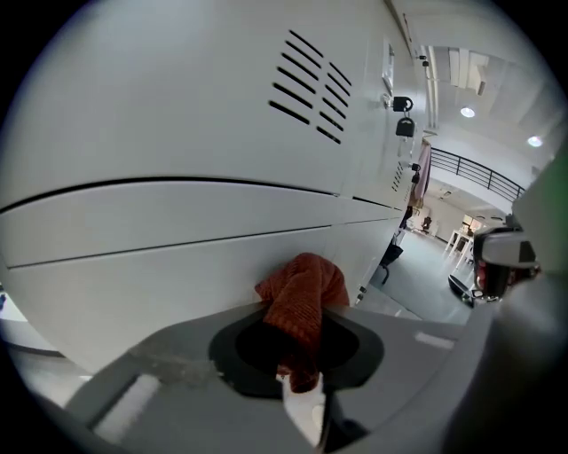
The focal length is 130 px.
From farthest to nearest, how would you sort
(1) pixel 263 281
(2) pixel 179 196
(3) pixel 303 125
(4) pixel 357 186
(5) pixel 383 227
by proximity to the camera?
(5) pixel 383 227, (4) pixel 357 186, (1) pixel 263 281, (3) pixel 303 125, (2) pixel 179 196

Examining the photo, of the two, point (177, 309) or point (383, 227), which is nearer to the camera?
point (177, 309)

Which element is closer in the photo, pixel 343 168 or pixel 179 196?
pixel 179 196

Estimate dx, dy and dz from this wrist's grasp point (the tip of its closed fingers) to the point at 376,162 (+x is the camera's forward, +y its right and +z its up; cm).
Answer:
(3.7, 11.1, 14.2)

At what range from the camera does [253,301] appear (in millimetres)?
120

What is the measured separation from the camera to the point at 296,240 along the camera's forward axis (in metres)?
0.107

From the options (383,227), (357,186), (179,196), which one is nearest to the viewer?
(179,196)

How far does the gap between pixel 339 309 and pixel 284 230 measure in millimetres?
67

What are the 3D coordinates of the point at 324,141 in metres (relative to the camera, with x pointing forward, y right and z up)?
(0.082, 0.026, 0.062)

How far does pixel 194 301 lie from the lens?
0.070 meters

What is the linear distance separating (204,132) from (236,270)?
0.077 meters

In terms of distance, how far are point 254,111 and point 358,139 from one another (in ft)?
0.341

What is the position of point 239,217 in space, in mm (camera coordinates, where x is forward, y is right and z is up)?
(69, -25, 6)

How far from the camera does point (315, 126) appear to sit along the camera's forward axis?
0.072 metres

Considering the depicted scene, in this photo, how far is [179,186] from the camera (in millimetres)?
45

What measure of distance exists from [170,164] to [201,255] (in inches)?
1.82

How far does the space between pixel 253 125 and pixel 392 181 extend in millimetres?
294

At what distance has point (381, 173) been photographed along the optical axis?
169 millimetres

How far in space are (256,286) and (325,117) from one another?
13.3cm

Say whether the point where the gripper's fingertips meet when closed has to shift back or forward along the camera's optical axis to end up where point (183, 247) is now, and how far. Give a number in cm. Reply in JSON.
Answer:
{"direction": "back", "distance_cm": 5.4}

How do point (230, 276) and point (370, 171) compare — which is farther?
point (370, 171)

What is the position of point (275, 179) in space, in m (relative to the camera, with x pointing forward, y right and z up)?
(0.073, -0.006, 0.029)

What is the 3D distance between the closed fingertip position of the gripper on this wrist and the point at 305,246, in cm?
4.1

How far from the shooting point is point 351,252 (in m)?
0.207

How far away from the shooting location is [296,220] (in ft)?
0.320

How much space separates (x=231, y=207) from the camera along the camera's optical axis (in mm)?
64

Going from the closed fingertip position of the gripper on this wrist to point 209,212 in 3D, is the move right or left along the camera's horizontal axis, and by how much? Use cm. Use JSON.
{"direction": "left", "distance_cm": 4.5}
